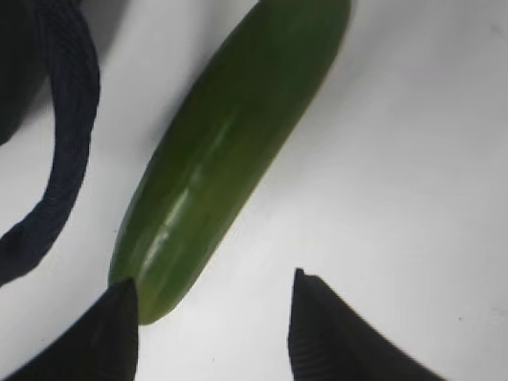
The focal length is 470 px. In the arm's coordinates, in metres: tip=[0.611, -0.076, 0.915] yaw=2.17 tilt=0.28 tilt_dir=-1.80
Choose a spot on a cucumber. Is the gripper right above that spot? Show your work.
Cucumber: pixel (257, 85)
Where the gripper would land: (253, 211)
Error right in the picture ≈ 0.004 m
Error up in the picture ≈ 0.059 m
Picture right, in the arm's axes = (cos(yaw), sin(yaw)) = (cos(2.17), sin(2.17)) = (-0.564, 0.826)
Picture up, in the arm's axes = (-sin(yaw), cos(yaw)) = (-0.826, -0.564)
Move = error right · picture right + error up · picture up = 0.004 · (-0.564, 0.826) + 0.059 · (-0.826, -0.564) = (-0.051, -0.030) m
New position = tip + move = (0.611, -0.076) + (-0.051, -0.030) = (0.560, -0.106) m
Length of the move = √((-0.051)² + (-0.030)²) = 0.059 m
Lined up (within 0.02 m)? 0.059 ≥ 0.02, so no
